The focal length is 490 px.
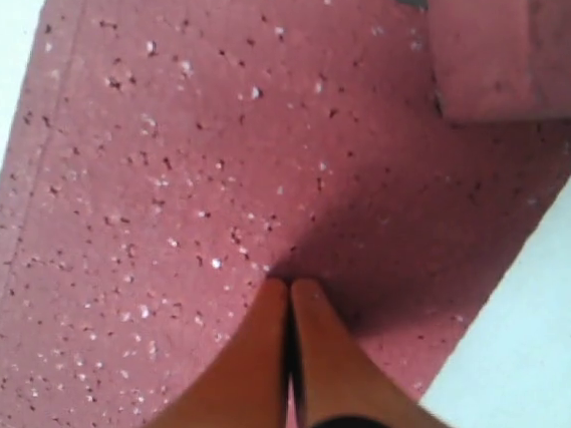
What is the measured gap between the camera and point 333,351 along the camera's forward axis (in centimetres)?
8.5

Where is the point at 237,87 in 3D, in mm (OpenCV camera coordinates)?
(-10, -26, 100)

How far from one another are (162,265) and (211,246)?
0.014m

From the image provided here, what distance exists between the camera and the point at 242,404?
7.0cm

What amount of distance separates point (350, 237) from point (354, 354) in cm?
3.3

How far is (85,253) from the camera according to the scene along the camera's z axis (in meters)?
0.120

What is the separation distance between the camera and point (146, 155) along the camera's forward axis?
0.109m

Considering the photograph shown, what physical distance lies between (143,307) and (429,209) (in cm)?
7.3

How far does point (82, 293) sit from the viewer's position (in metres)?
0.125

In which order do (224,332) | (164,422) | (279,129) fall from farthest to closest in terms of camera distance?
(224,332) > (279,129) > (164,422)

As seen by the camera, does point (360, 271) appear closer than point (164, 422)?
No

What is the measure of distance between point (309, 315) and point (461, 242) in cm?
3.9

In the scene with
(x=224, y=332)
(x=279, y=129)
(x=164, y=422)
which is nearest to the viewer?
(x=164, y=422)

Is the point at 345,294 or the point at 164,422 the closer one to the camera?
the point at 164,422

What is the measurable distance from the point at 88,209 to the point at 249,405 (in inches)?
2.64

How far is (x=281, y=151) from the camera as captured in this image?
105mm

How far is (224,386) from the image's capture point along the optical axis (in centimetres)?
7.5

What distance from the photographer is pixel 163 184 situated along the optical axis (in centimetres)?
11.1

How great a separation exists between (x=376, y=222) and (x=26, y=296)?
0.293 ft

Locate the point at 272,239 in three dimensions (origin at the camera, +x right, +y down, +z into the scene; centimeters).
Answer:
(-0.3, 0.6, 11.4)

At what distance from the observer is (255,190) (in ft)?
0.359

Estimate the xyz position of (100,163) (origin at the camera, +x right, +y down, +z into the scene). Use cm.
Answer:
(-4.1, -1.1, 11.0)
